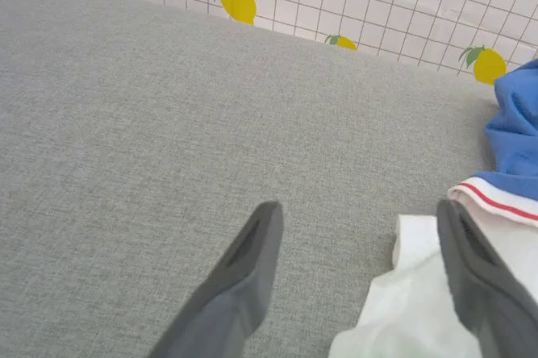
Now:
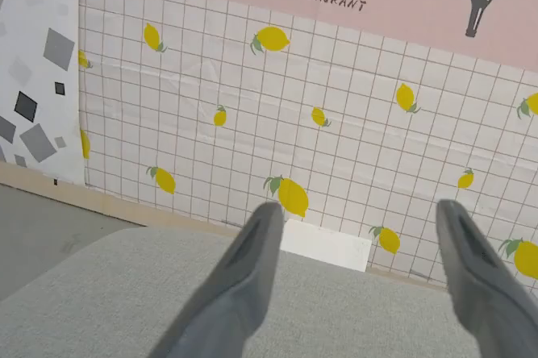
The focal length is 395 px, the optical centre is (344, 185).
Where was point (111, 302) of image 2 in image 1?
[5, 36]
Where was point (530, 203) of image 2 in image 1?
[495, 5]
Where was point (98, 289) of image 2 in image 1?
out of view
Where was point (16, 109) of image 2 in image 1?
out of view
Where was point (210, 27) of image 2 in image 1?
out of view
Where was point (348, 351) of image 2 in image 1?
[279, 82]
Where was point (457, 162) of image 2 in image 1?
out of view
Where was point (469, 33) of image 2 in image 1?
out of view
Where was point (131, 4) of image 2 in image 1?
out of view
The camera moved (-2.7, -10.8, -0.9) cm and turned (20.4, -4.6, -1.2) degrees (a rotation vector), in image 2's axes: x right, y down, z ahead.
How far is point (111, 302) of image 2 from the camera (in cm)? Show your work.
Match in image 1: (5, 36)
Lens distortion: too large to triangulate
Depth by eye ≈ 33.6 cm
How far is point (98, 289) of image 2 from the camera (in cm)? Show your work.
Match in image 1: out of view, so can't triangulate
Depth by eye ≈ 35.3 cm
